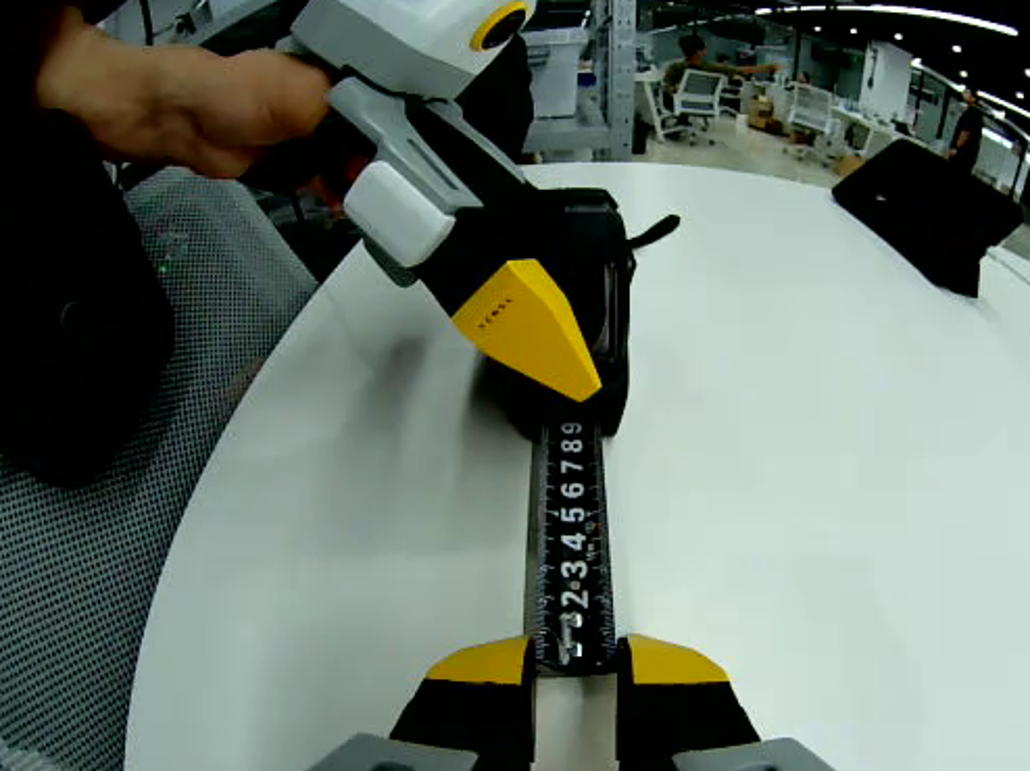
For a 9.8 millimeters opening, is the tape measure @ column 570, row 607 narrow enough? no
